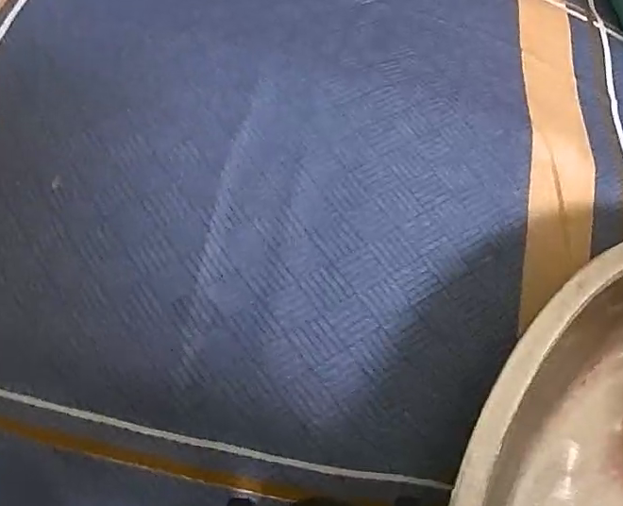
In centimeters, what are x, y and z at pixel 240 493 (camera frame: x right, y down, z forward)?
(-1.8, 5.7, 13.0)

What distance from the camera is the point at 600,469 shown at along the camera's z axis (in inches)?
5.88

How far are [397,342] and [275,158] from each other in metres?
0.07

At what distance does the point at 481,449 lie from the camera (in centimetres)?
11.4

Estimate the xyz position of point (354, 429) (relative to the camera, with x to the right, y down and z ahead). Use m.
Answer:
(0.011, 0.044, 0.142)

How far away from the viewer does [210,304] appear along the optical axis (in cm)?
15.0

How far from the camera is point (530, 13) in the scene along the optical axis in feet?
0.77

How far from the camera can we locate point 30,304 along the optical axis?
0.468 feet

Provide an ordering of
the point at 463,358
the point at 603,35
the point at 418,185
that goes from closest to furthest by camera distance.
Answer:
1. the point at 463,358
2. the point at 418,185
3. the point at 603,35

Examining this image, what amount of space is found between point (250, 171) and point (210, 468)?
8.5 cm

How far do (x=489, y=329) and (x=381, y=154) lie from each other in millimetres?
63

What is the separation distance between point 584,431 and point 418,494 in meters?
0.06

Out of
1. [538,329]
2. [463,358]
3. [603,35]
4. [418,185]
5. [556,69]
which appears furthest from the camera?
[603,35]

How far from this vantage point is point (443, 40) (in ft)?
0.69

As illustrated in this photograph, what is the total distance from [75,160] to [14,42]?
0.07 meters

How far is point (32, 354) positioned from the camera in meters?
0.14

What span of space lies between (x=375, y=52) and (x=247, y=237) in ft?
0.29

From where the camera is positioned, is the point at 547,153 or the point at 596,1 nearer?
the point at 547,153

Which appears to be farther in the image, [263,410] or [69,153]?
[69,153]

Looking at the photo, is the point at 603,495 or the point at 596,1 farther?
the point at 596,1

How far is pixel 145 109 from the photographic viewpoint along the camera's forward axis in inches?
6.88

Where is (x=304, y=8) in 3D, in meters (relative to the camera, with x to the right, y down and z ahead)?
(-0.003, -0.093, 0.206)

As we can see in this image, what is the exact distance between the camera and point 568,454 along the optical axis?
0.15 metres
